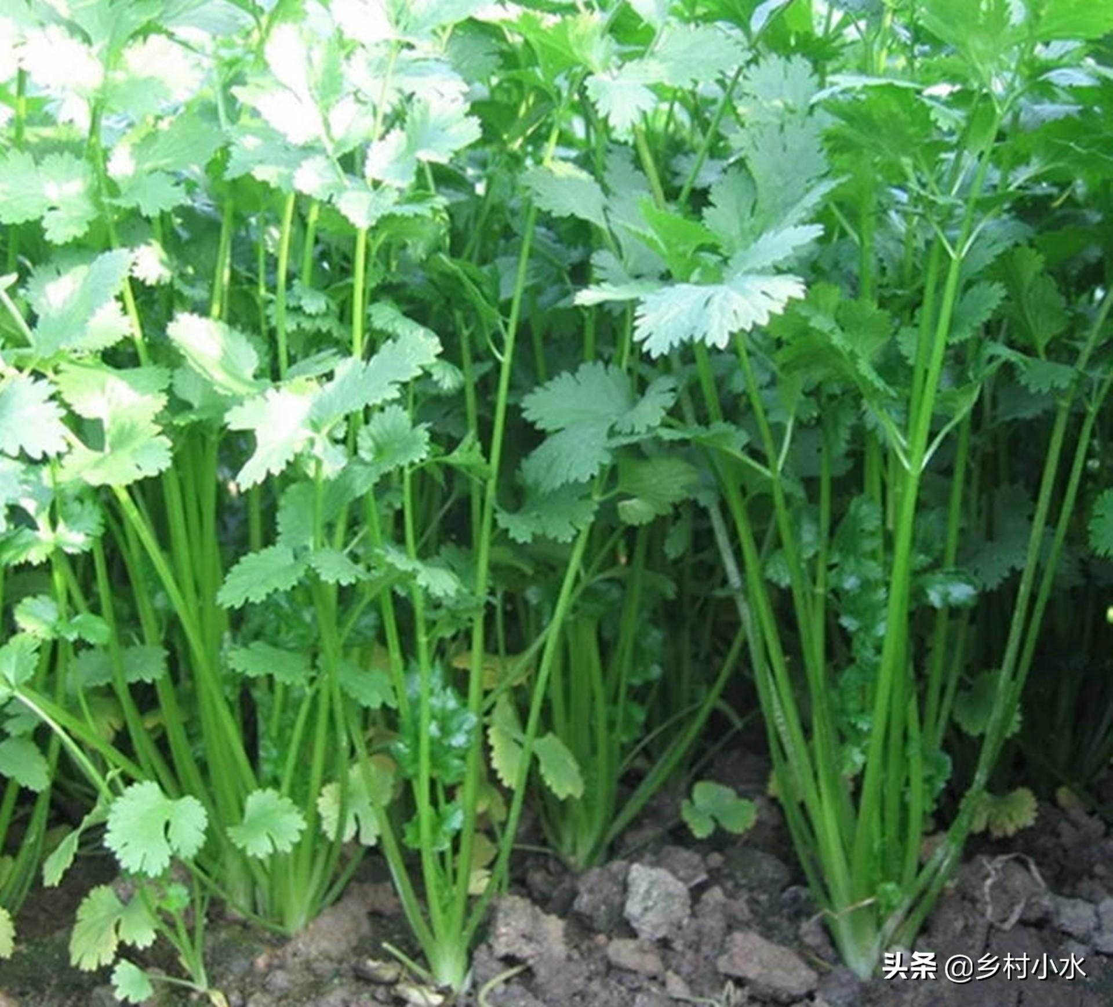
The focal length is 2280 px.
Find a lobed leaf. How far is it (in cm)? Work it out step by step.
Position in the image: (153, 828)
Endpoints: (105, 833), (206, 822)
Size in pixels = sqrt((206 - 105)^2 + (833 - 822)^2) = 102 px
True size ≈ 3.4 cm
Depth = focal length * true size / size in pixels = 2280 * 3.4 / 102 = 76.0 cm
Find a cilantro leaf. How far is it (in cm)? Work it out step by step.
Position in the image: (710, 309)
Endpoints: (635, 330), (801, 287)
Size in pixels = sqrt((801 - 635)^2 + (330 - 287)^2) = 171 px
True size ≈ 5.2 cm
Depth = focal length * true size / size in pixels = 2280 * 5.2 / 171 = 69.3 cm
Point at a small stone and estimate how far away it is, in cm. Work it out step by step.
Position in the image: (766, 967)
Endpoints: (726, 947), (814, 988)
Size in pixels = sqrt((814 - 726)^2 + (988 - 947)^2) = 97 px
True size ≈ 3.5 cm
Depth = focal length * true size / size in pixels = 2280 * 3.5 / 97 = 82.3 cm
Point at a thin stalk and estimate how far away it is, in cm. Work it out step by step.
Position in the image: (282, 282)
Endpoints: (279, 380), (291, 193)
Size in pixels = sqrt((291 - 279)^2 + (380 - 193)^2) = 187 px
True size ≈ 6.3 cm
Depth = focal length * true size / size in pixels = 2280 * 6.3 / 187 = 76.8 cm
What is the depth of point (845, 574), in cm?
80.0
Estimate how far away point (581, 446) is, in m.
0.79
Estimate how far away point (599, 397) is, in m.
0.80
